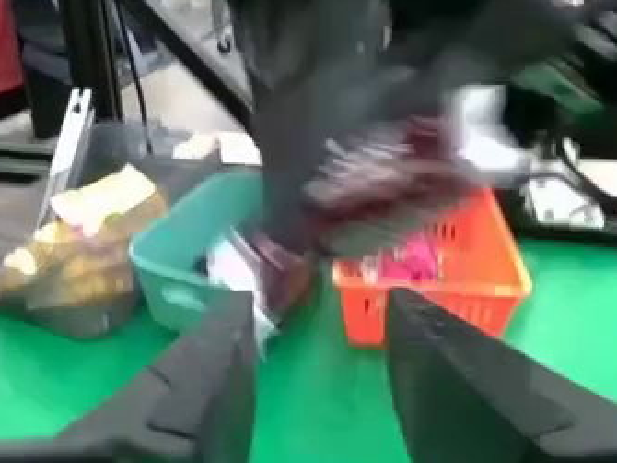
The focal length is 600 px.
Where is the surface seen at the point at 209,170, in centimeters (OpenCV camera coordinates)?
(-8.2, -5.0, 48.3)

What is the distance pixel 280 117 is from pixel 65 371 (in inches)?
11.47

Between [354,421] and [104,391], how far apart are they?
0.493 feet

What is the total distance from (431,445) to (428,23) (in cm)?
11.6

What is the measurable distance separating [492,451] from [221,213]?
43.3 cm

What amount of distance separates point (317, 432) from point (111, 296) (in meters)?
0.177

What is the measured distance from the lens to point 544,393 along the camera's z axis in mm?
69

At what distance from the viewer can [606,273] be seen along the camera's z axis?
18.68 inches

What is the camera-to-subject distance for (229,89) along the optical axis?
1.672 feet

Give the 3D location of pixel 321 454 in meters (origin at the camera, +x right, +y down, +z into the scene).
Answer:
(0.006, 0.118, 0.318)

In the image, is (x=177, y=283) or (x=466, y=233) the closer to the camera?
(x=177, y=283)

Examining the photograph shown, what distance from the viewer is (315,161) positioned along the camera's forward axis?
0.443 ft

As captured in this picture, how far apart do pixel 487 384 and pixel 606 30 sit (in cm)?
14.4

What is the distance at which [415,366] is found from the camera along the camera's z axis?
90mm

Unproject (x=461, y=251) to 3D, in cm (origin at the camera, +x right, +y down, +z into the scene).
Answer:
(11.9, 1.6, 48.4)

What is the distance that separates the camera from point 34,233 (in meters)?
0.468

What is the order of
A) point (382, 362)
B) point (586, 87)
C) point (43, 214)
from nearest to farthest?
point (586, 87) → point (382, 362) → point (43, 214)

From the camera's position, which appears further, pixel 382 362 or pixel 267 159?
pixel 382 362

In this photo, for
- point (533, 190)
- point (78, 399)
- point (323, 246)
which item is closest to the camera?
point (323, 246)

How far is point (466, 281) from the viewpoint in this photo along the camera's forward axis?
453 mm

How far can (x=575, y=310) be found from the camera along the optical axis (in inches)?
17.08

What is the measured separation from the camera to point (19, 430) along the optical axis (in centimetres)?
32.5

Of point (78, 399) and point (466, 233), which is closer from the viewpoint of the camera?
point (78, 399)
